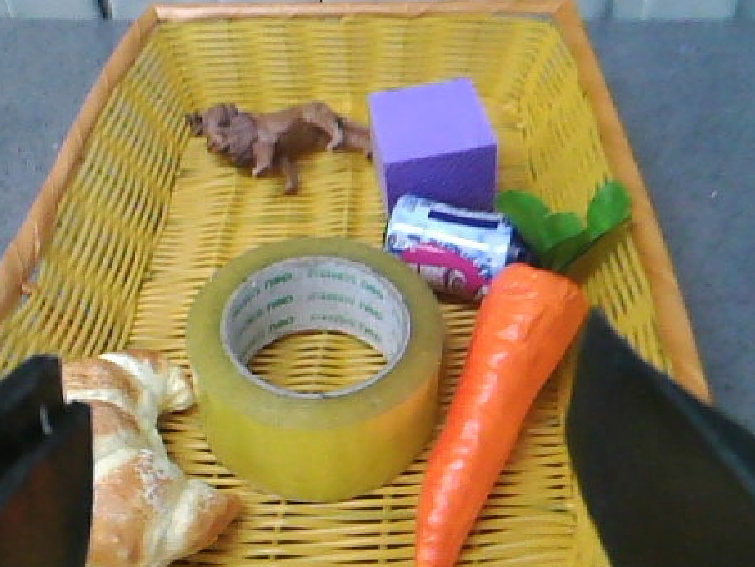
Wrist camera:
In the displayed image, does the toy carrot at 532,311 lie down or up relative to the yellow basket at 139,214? down
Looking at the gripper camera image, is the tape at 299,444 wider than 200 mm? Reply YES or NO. NO
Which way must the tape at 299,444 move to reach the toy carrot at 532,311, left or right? right
